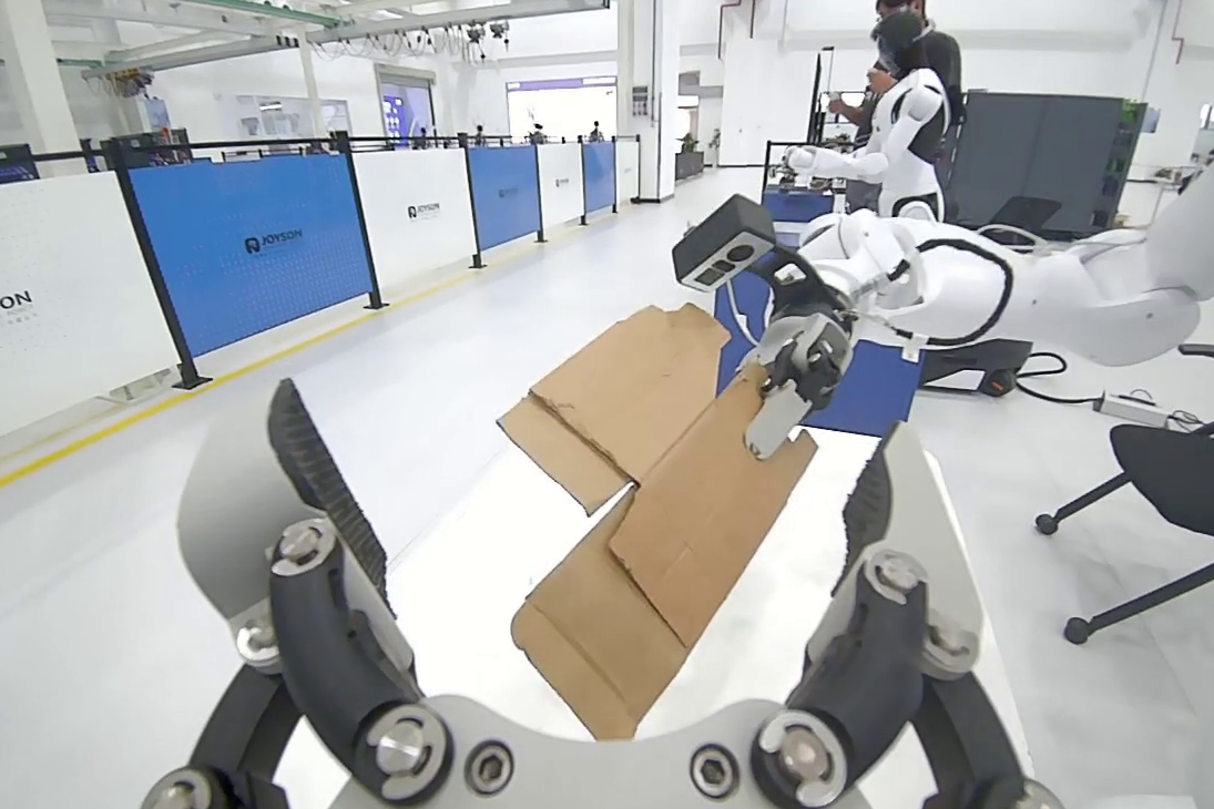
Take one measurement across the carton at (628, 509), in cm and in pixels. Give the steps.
Real size ≈ 14.9 cm
Opposite edges: (504, 429), (736, 580)
Apparent size = √((736 − 504)² + (580 − 429)²) = 277 px
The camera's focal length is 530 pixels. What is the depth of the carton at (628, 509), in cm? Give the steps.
Distance from the camera = focal length × real size ÷ apparent size = 530 × 14.9 ÷ 277 = 28.5 cm
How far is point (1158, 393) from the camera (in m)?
2.327
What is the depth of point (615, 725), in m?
0.235
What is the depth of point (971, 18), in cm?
564.8
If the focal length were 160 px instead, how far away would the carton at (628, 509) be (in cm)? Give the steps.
Distance from the camera = focal length × real size ÷ apparent size = 160 × 14.9 ÷ 277 = 8.6 cm
